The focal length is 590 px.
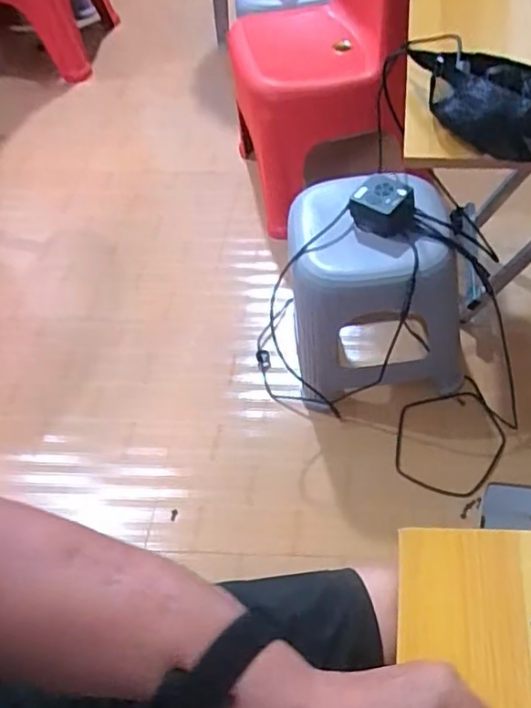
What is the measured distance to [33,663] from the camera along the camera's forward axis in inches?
11.56

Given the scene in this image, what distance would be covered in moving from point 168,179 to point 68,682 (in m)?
1.63

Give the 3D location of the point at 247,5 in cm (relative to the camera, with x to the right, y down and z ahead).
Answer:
(-2.1, -91.3, 175.3)

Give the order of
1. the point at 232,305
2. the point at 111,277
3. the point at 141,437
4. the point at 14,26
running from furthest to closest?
1. the point at 14,26
2. the point at 111,277
3. the point at 232,305
4. the point at 141,437

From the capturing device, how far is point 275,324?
1308 millimetres

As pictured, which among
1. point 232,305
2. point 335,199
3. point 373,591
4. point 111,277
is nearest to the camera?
point 373,591

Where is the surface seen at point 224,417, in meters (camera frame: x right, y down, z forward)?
(-0.069, 0.135, 1.190)

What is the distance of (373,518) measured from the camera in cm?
101.2

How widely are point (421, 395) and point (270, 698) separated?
2.874ft

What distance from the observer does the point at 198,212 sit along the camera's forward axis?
1652mm

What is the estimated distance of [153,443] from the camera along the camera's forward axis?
3.866 ft

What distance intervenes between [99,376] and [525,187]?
976 mm

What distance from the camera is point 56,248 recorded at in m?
1.69

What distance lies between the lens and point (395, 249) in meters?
0.95

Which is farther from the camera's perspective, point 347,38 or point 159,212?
point 159,212

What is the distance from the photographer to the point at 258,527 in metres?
1.00

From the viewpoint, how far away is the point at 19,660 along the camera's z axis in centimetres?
29.4

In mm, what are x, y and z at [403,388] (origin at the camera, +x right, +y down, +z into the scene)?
(267, 72, 1094)

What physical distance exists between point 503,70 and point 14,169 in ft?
5.32

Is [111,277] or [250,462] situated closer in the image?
[250,462]

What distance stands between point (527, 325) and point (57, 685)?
1108mm

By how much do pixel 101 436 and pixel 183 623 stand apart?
0.97 m

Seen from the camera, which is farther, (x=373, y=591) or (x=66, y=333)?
(x=66, y=333)
